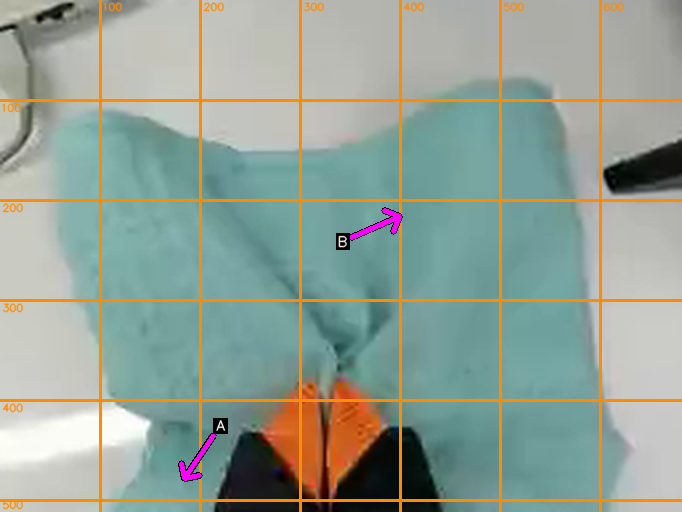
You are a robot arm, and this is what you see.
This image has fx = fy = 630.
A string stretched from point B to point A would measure 11.4 cm.
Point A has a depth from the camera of 19.0 cm.
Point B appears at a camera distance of 22.7 cm.
